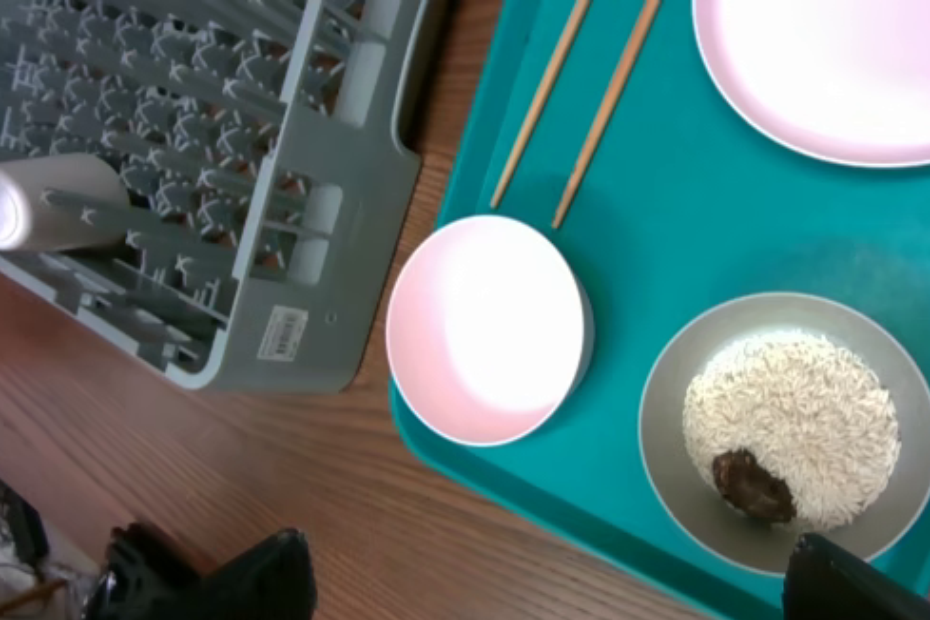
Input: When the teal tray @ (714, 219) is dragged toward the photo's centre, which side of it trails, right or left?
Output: right
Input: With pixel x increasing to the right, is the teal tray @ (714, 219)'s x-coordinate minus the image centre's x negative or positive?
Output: positive
